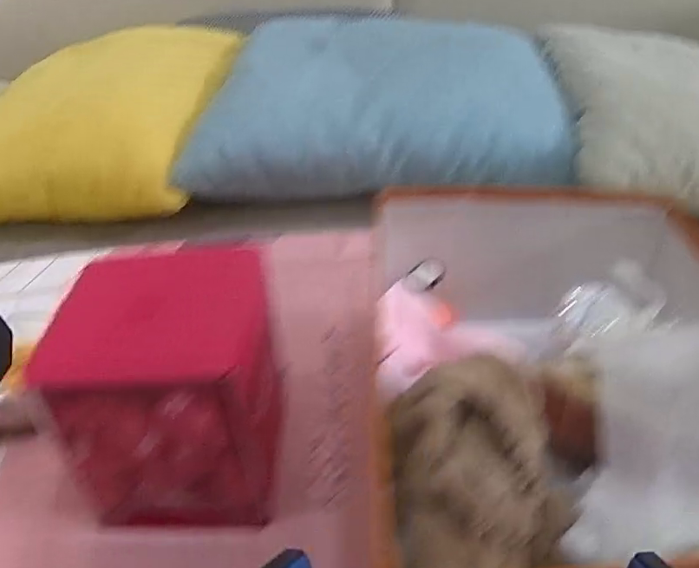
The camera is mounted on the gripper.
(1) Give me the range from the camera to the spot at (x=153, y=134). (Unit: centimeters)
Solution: 69.6 centimeters
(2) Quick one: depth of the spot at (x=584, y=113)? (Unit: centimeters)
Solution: 66.9 centimeters
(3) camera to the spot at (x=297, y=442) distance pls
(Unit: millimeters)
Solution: 415 millimeters
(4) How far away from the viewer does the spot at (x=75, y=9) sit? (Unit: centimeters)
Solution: 128.5 centimeters
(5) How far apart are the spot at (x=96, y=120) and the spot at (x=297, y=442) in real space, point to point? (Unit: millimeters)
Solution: 499 millimeters
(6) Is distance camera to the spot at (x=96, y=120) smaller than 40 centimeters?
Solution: nope
